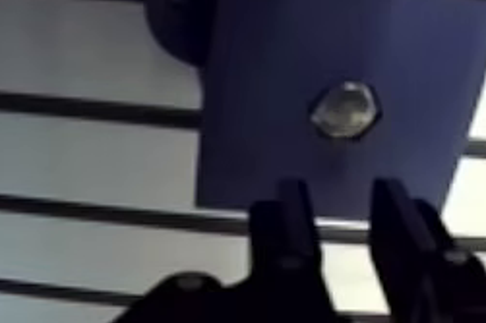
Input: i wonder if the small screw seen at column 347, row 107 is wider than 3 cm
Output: No.
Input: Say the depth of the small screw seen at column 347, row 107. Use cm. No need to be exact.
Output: About 19 cm from the camera.
